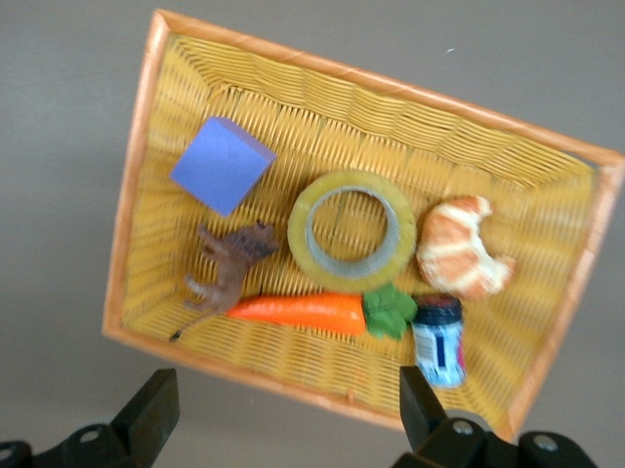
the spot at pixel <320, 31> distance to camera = 351 mm
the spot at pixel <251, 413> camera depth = 425 mm
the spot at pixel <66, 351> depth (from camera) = 423 mm
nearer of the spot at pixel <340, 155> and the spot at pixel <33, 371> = The spot at pixel <340, 155>
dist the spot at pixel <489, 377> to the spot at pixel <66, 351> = 456 mm
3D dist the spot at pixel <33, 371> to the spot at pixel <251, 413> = 255 mm
